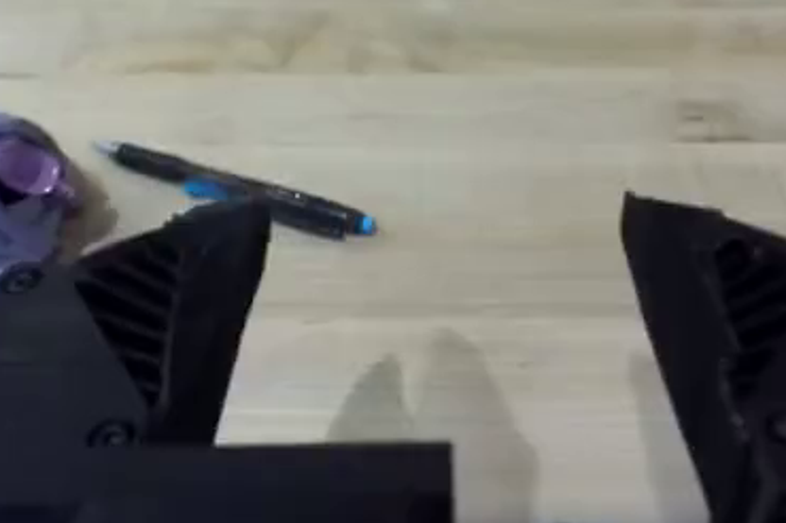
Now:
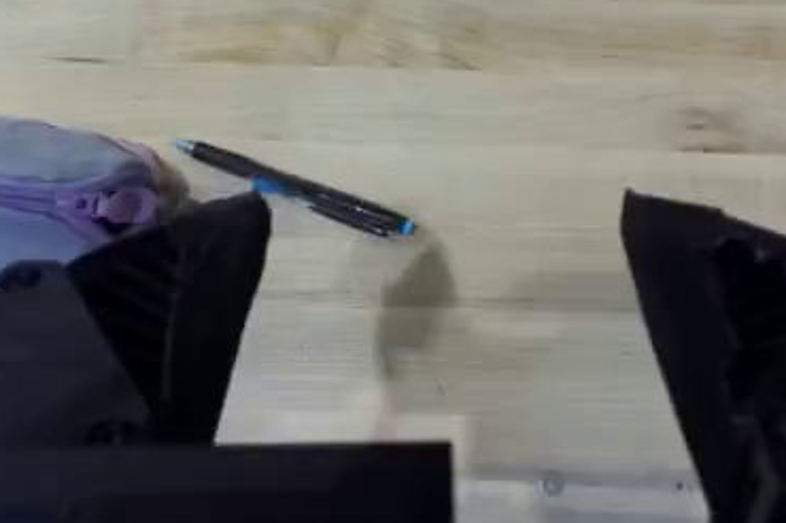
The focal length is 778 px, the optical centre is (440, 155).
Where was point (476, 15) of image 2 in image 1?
[444, 25]
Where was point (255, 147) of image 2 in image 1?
[193, 150]
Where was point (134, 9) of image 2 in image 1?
[75, 29]
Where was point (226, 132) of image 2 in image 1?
[162, 137]
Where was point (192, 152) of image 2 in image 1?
[116, 155]
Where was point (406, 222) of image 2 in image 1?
[365, 219]
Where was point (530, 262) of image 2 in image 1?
[516, 264]
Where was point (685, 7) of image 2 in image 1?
[664, 13]
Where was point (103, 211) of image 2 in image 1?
out of view
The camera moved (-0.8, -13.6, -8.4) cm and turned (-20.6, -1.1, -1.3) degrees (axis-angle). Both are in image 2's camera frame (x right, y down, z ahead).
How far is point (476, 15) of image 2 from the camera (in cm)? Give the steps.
In image 1: (444, 25)
Lens distortion: small
Corrected for the turn = (444, 25) rotated by (20.6, 1.1, 1.3) degrees = (468, -295)
Disparity in y = -295 − 15 = -310 px
Pixels from centre = -295 − 155 = -450 px
Depth = (focal length × move down − pixels from centre × move ahead) ÷ disparity = (778 × (-13.6) − (-450) × (-8.4)) ÷ (-310) = (-10580.8 − 3780) ÷ (-310) = -14360.8 ÷ (-310) = 46.3 cm
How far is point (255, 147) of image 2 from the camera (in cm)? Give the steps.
In image 1: (193, 150)
Lens distortion: small
Corrected for the turn = (193, 150) rotated by (20.6, 1.1, 1.3) degrees = (196, -148)
Disparity in y = -148 − 147 = -295 px
Pixels from centre = -148 − 155 = -303 px
Depth = (focal length × move down − pixels from centre × move ahead) ÷ disparity = (778 × (-13.6) − (-303) × (-8.4)) ÷ (-295) = (-10580.8 − 2545.2) ÷ (-295) = -13126 ÷ (-295) = 44.5 cm
